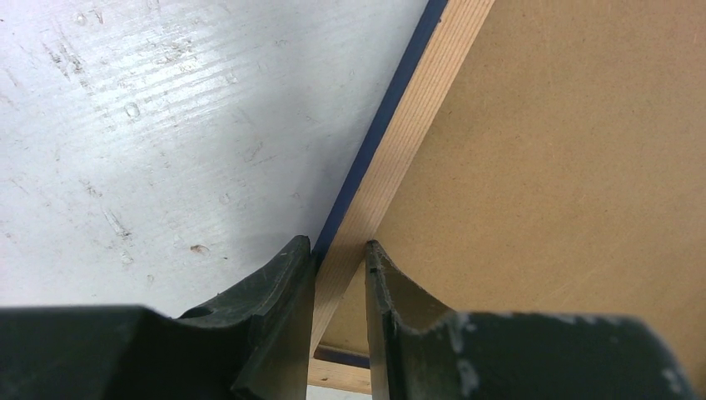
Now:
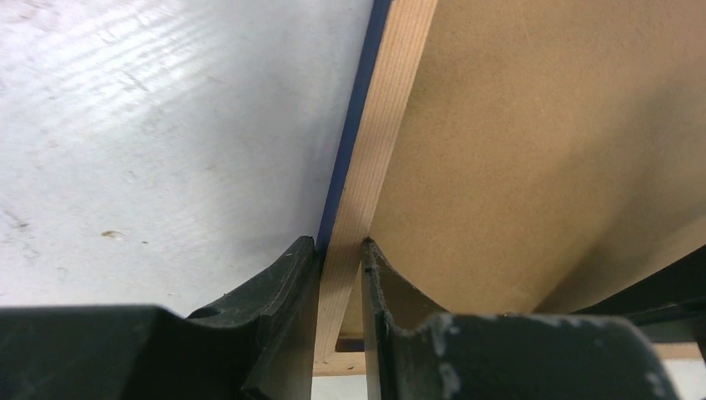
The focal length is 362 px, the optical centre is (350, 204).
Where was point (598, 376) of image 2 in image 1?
on the gripper
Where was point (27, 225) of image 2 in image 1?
[130, 234]
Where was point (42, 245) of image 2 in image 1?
[137, 253]
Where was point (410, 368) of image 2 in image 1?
on the gripper
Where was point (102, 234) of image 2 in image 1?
[191, 247]
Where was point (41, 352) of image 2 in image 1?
on the gripper
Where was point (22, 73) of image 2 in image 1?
[157, 104]
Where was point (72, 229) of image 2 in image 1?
[166, 241]
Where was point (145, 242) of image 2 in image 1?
[226, 257]
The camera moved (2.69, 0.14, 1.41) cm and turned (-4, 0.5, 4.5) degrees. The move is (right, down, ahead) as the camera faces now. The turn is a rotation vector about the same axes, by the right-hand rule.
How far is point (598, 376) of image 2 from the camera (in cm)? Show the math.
Match in image 1: it moves with the camera, so can't triangulate
Depth ≈ 3.0 cm
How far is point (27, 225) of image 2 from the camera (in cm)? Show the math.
Match in image 1: (130, 234)
Lens distortion: small
With the camera's turn undone = (130, 234) rotated by (4, -0.5, -4.5) degrees = (129, 226)
Disparity in x = 129 − 27 = 102 px
Pixels from centre = 129 − 350 = -221 px
Depth = (focal length × move right − pixels from centre × move ahead) ÷ disparity = (362 × 2.69 − (-221) × 1.41) ÷ 102 = (973.78 − (-311.61)) ÷ 102 = 1285.39 ÷ 102 = 12.6 cm
